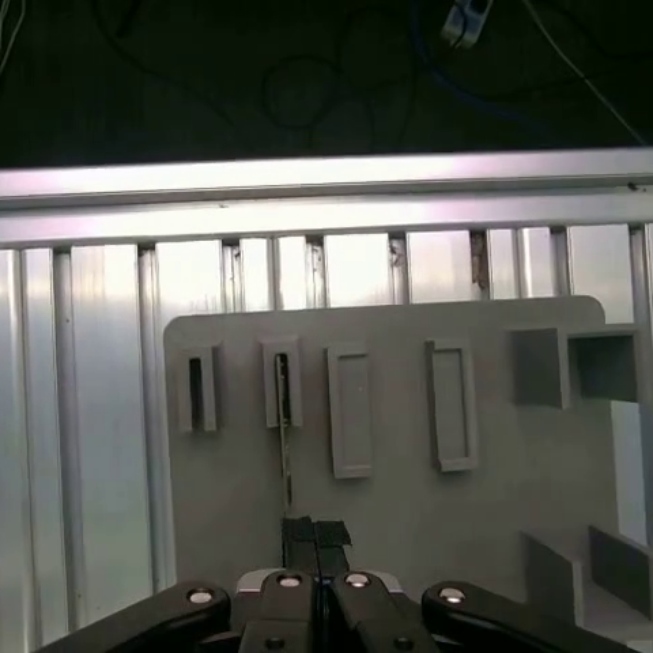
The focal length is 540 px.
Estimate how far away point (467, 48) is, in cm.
112.4
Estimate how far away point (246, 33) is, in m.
1.105
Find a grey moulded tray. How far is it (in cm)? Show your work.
Location: (419, 445)
Edge pixels: (172, 489), (614, 467)
Apparent size = √((614 - 172)² + (489 - 467)²) = 443 px
Physical size ≈ 20.7 cm
Distance from the camera = focal length · physical size / apparent size = 540 · 20.7 / 443 = 25.2 cm
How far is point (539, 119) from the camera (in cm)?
113.2
